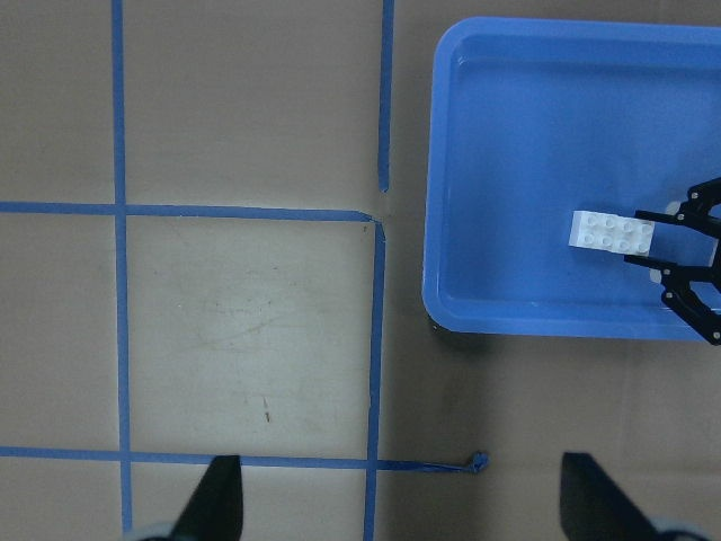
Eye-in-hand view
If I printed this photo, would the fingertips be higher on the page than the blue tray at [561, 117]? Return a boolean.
false

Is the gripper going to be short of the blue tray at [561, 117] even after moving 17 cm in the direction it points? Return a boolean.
true

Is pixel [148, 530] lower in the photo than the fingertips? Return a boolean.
true

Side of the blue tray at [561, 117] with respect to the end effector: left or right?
right

